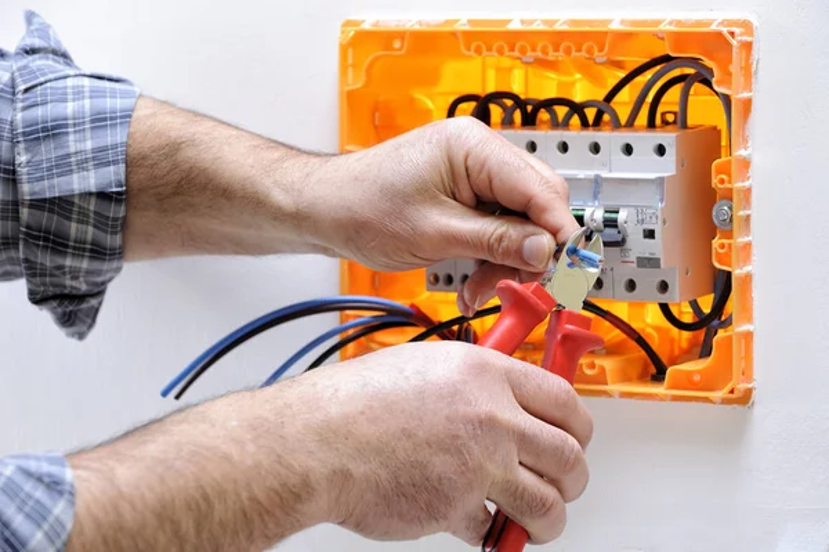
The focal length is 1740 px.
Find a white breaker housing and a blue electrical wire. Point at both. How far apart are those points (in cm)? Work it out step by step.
White breaker housing: at (632, 206), depth ≈ 81.6 cm
Blue electrical wire: at (267, 320), depth ≈ 87.6 cm
Gap across the image ≈ 18.5 cm
Depth gap = 87.6 - 81.6 = 6.0 cm
Distance = √(gap across the image² + depth gap²) = √(18.5² + 6.0²) = 19.4 cm
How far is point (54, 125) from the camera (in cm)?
85.1
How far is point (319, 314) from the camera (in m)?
0.89
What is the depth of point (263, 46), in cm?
88.9
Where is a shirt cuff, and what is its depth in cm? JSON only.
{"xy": [68, 176], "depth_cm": 85.0}
